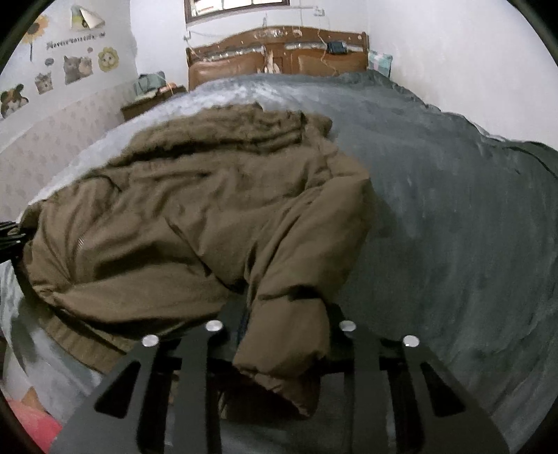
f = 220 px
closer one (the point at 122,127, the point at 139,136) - the point at 139,136
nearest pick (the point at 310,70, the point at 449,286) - the point at 449,286
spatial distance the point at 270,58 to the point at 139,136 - 1.79 m
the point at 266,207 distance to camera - 0.16 m
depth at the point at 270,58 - 1.50 m
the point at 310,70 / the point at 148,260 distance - 2.01 m
